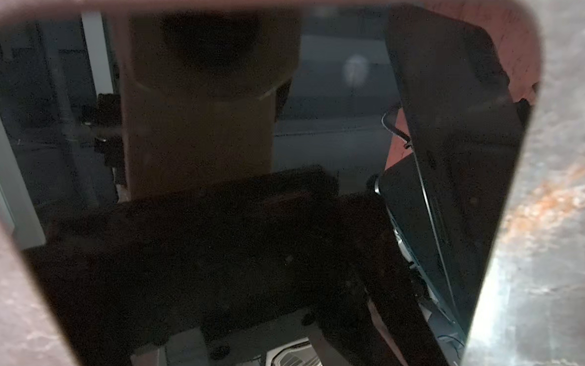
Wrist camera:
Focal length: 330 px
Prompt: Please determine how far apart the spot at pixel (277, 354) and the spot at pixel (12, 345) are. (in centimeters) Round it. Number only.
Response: 7

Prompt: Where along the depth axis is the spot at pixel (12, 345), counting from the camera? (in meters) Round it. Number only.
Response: 0.09

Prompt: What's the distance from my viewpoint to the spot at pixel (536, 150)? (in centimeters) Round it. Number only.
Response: 7

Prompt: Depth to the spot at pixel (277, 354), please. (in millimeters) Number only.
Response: 82

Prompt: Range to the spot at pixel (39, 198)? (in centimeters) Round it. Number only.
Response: 7

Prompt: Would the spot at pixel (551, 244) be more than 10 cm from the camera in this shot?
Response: no

